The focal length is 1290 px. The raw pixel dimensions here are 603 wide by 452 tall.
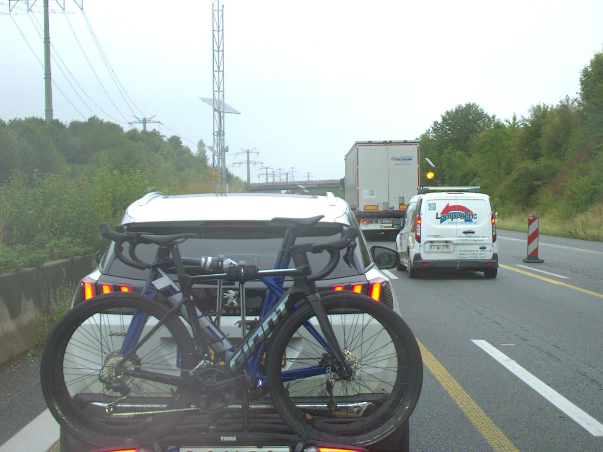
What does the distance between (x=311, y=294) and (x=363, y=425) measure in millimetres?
844

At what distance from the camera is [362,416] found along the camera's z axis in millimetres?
6061

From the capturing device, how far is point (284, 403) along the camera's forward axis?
555cm

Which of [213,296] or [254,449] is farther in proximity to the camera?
[213,296]

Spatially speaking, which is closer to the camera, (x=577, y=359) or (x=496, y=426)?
(x=496, y=426)

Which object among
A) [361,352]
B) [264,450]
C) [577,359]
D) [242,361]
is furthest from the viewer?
[577,359]

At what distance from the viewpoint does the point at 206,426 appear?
5778 mm

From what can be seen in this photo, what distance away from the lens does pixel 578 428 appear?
884cm

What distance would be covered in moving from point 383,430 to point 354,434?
158mm

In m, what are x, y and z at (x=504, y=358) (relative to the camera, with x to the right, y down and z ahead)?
(2.02, 1.31, 12.83)

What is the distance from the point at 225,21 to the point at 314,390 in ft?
196

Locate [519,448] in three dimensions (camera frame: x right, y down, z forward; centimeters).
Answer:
(137, 140, 814)

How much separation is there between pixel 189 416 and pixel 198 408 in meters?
0.06

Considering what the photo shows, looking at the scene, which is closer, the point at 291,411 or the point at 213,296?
the point at 291,411

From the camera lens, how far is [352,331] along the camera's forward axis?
622 centimetres

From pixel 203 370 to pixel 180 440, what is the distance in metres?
0.33

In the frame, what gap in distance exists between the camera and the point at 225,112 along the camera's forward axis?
64.9 m

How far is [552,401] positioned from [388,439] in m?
4.78

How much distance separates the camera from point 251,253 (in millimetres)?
5836

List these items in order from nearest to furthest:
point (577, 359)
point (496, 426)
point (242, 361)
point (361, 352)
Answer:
point (242, 361)
point (361, 352)
point (496, 426)
point (577, 359)

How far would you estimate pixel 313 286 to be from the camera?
558 cm

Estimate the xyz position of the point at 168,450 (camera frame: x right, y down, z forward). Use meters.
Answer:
(-0.56, 0.95, 5.50)

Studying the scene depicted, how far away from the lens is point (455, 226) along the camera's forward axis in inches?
1003
